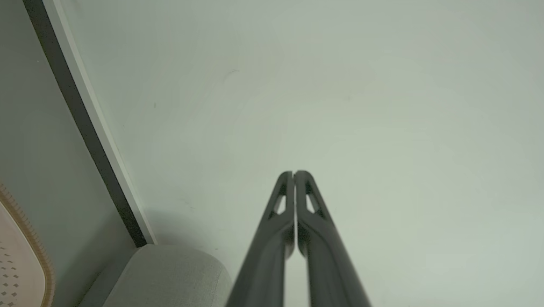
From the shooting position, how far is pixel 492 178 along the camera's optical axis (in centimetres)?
61.9

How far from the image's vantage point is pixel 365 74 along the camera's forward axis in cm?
51.6

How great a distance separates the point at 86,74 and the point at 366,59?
0.572 m

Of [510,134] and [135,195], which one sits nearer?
[510,134]

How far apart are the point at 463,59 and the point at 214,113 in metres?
0.517

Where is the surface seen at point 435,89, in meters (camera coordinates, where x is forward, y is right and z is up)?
(0.518, 0.336, 0.133)

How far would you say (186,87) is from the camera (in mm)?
564

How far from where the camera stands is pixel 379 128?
577mm

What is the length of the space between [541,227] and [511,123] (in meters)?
0.406

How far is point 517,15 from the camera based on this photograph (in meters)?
0.432

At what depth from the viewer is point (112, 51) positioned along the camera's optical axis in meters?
0.535

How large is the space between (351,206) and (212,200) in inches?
15.15

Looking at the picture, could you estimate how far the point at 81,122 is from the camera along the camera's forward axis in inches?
24.57

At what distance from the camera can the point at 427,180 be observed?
640mm

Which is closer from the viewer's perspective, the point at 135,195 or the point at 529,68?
the point at 529,68

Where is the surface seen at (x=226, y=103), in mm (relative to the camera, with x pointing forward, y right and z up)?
(575, -96, 107)

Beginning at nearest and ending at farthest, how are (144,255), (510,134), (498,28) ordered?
(498,28) → (510,134) → (144,255)

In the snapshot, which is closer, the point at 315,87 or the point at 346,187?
the point at 315,87

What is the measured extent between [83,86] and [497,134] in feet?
2.995

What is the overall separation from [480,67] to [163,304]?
81.1 centimetres

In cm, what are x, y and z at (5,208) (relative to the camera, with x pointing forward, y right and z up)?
(34.2, -34.3, -7.1)

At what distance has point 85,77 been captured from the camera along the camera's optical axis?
56.3cm

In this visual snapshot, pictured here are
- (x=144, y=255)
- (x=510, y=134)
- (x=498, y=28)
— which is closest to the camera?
(x=498, y=28)
